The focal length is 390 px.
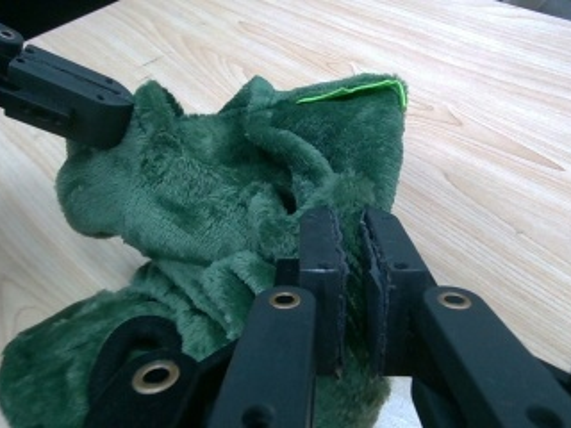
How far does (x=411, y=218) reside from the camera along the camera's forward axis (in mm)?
227

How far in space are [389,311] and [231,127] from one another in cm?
11.2

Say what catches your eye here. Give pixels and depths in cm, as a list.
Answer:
- garment [202,195]: 14.9 cm

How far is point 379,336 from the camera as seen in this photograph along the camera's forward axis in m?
0.078

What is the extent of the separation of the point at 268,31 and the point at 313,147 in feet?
1.013

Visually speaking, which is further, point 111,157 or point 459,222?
point 459,222

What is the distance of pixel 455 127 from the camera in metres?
0.270

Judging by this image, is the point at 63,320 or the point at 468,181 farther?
the point at 468,181

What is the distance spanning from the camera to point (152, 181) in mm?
160

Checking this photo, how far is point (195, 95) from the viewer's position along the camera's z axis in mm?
331

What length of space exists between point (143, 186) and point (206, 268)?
0.043 metres

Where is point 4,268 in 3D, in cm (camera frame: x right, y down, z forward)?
(-16.9, 3.3, 24.5)

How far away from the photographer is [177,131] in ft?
0.527

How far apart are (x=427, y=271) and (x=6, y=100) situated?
0.503 ft

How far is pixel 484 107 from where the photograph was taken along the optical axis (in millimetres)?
279

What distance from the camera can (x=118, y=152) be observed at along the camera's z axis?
165 mm

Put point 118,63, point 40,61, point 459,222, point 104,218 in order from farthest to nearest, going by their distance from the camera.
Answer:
point 118,63, point 459,222, point 104,218, point 40,61

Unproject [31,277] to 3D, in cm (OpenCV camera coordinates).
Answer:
(-14.9, 3.7, 23.7)
